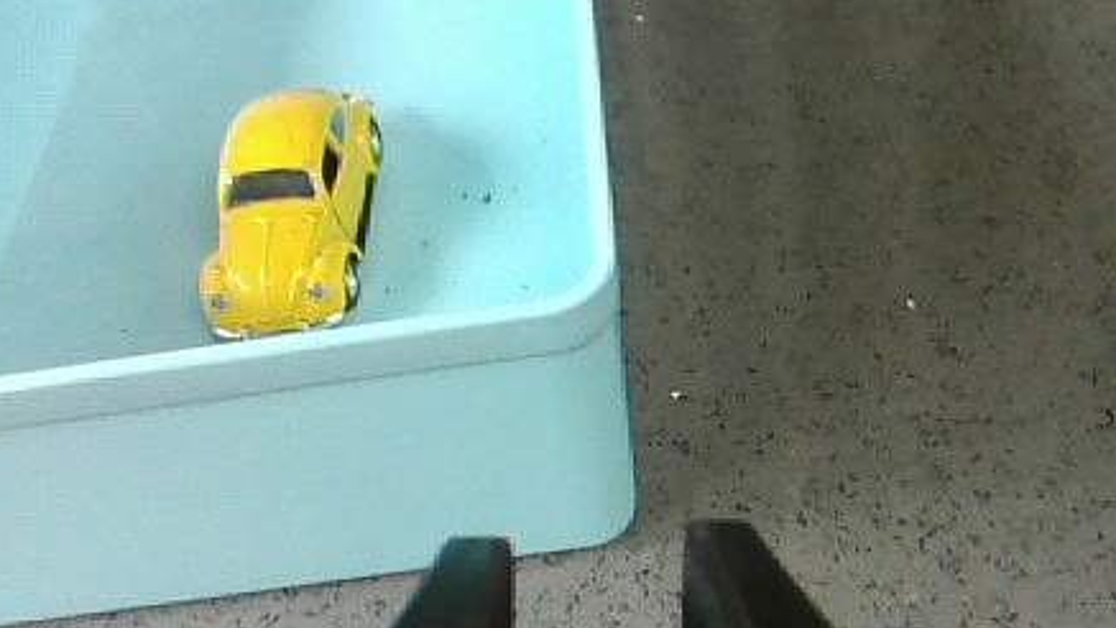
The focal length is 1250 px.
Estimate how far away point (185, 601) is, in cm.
33.8
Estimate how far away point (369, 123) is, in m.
0.44
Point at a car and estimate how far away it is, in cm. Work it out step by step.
Location: (302, 154)
Endpoints: (217, 203), (365, 229)
Span in the image = √((365 - 217)² + (229 - 203)²) = 150 px
Real span ≈ 4.7 cm
Distance = focal length × real span / span in the image = 1250 × 4.7 / 150 = 39.2 cm
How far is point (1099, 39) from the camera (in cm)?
44.4
